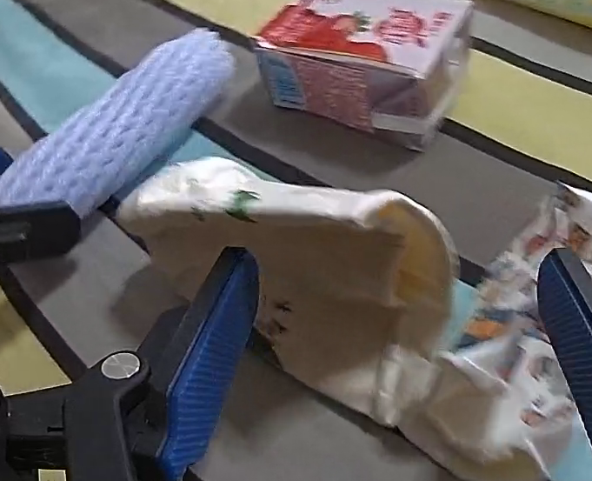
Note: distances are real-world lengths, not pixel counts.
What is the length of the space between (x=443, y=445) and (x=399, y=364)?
0.025 metres

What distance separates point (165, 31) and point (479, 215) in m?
0.187

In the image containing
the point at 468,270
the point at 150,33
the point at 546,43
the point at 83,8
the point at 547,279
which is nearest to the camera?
the point at 547,279

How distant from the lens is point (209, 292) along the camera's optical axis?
0.104 meters

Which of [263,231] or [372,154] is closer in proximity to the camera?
[263,231]

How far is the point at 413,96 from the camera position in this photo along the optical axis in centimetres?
17.0

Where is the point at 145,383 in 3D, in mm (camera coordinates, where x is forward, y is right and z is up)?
(82, -24, -23)

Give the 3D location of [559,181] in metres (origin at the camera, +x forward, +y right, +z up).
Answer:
(0.171, 0.092, 0.018)

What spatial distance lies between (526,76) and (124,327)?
183mm

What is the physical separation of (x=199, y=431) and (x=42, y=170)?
0.415ft

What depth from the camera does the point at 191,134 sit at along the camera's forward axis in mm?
214

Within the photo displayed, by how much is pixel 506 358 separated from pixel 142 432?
0.081 metres

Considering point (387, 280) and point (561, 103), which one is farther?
point (561, 103)

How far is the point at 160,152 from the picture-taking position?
8.24 inches

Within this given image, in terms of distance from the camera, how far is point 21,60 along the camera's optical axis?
272 mm

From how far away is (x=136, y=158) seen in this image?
0.192m

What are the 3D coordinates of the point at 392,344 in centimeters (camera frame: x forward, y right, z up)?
(14.1, 2.5, -2.8)

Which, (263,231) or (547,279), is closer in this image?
(547,279)

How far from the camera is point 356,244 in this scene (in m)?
0.123

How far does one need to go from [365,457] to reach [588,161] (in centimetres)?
12.9

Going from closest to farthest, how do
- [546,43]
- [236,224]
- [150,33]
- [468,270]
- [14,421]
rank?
[14,421], [236,224], [468,270], [546,43], [150,33]

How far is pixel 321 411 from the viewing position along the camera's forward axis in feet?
0.481

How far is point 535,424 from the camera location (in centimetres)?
10.7
